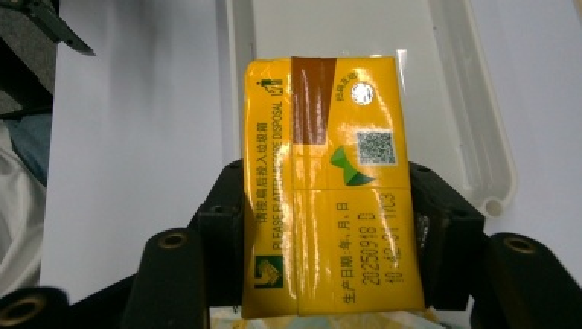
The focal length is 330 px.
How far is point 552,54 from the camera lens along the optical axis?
1.007 feet

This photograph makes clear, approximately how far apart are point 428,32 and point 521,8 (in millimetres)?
99

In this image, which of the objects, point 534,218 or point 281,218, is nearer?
point 281,218

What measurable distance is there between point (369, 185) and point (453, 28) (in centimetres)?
28.4

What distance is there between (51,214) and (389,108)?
0.991 ft

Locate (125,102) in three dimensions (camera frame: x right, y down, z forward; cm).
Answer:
(-15.0, -5.6, 29.9)

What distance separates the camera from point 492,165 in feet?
0.853

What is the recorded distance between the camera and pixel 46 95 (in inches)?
21.60

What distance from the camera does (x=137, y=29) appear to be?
315mm

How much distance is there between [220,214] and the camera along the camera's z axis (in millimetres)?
70

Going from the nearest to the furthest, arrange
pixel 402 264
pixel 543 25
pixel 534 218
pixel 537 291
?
pixel 537 291
pixel 402 264
pixel 534 218
pixel 543 25

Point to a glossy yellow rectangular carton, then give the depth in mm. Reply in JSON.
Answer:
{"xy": [328, 182], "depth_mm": 79}

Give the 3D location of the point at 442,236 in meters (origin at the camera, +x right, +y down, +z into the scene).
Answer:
(0.031, 0.015, 0.069)

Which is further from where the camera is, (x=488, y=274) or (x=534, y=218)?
(x=534, y=218)

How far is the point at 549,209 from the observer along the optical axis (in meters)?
0.274

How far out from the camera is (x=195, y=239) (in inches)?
2.61

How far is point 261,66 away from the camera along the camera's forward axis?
0.085 m

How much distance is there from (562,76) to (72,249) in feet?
1.496
